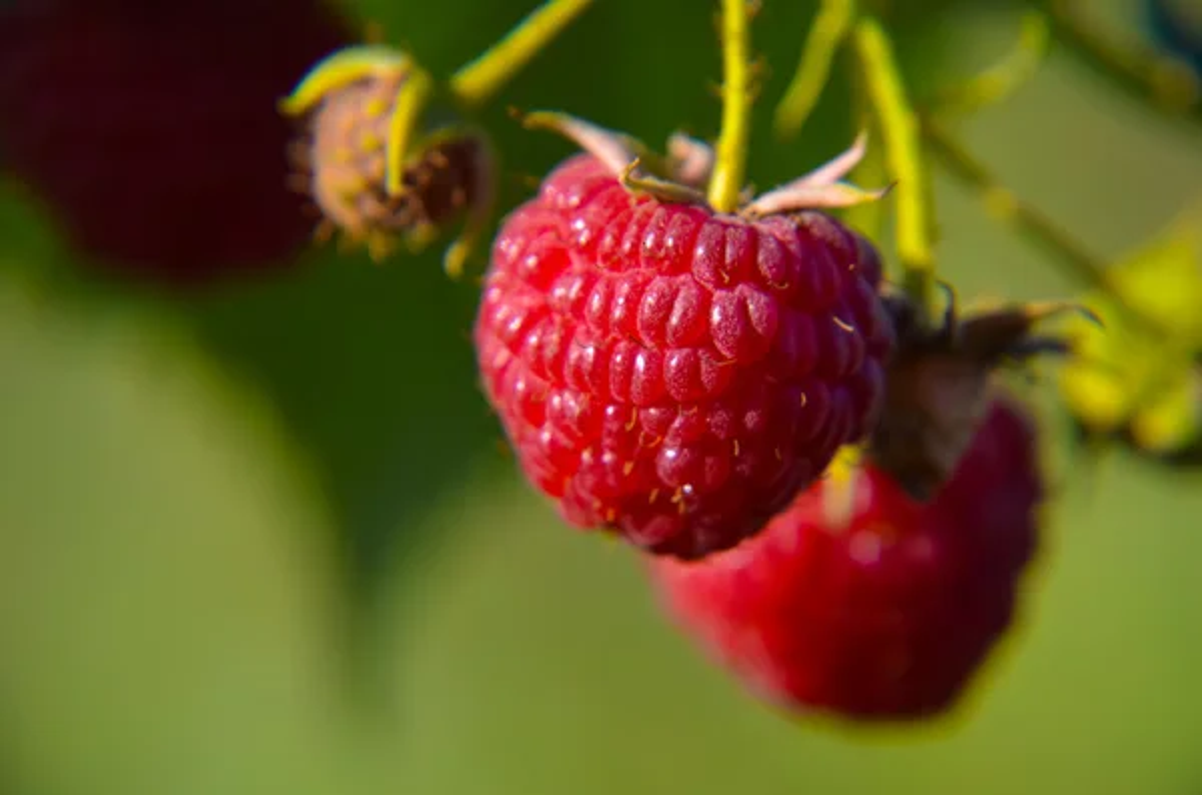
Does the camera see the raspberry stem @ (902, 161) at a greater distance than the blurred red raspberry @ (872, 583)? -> No
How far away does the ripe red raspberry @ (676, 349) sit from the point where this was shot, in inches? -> 4.1
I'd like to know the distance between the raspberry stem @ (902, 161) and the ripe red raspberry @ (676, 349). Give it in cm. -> 1.7
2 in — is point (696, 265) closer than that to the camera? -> No
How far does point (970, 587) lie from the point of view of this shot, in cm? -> 13.5
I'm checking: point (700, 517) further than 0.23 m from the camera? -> No
